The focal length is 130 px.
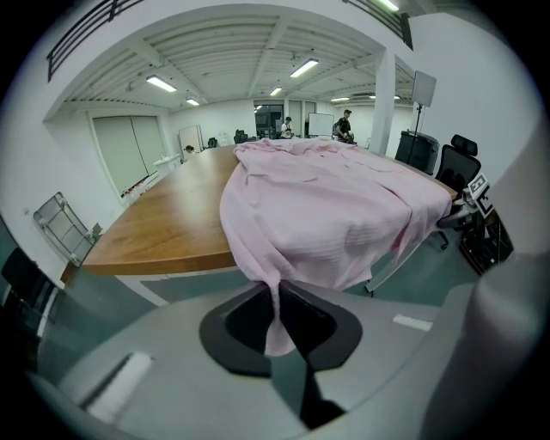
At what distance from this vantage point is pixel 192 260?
0.359 ft

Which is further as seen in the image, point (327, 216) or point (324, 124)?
point (324, 124)

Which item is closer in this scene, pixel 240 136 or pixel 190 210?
pixel 190 210

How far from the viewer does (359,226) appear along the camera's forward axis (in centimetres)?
12.9

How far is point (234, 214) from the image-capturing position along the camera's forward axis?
5.13 inches

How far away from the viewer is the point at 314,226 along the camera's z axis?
0.123 metres

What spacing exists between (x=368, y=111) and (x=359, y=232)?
7142 millimetres

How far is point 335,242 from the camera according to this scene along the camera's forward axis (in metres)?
0.115

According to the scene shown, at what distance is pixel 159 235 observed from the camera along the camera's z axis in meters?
0.132

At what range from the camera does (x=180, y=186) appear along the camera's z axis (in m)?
0.258

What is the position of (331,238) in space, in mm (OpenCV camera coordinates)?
(55, 20, 116)

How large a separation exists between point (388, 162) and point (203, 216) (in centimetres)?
57.4

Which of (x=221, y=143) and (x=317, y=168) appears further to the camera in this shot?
(x=221, y=143)

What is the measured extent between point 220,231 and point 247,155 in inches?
13.05

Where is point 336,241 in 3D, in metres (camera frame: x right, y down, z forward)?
(0.061, 0.023, 0.116)

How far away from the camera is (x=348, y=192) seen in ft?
0.570

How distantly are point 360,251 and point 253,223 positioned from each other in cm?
12.5

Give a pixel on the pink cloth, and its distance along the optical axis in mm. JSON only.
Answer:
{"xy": [326, 206], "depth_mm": 152}
